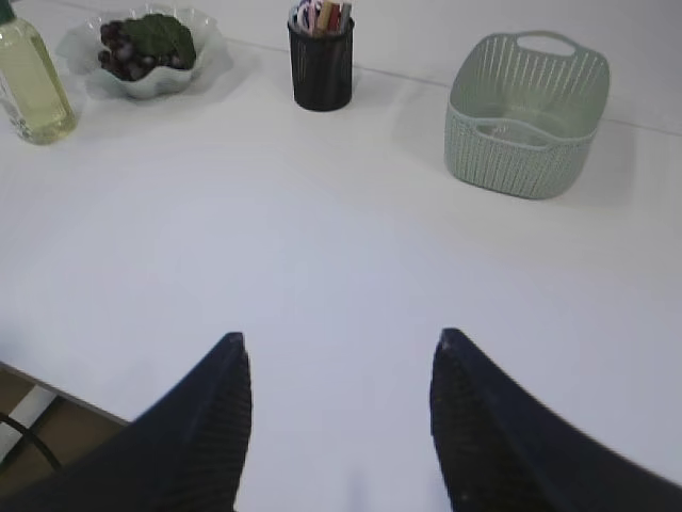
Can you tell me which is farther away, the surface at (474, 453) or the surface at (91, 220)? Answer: the surface at (91, 220)
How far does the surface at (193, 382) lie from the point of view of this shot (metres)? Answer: about 0.094 m
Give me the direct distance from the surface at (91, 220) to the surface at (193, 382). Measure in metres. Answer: about 0.514 m
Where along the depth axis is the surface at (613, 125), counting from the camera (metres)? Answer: about 0.663 m
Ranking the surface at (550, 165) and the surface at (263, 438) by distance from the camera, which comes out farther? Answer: the surface at (550, 165)
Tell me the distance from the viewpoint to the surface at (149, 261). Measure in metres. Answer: about 0.508 m
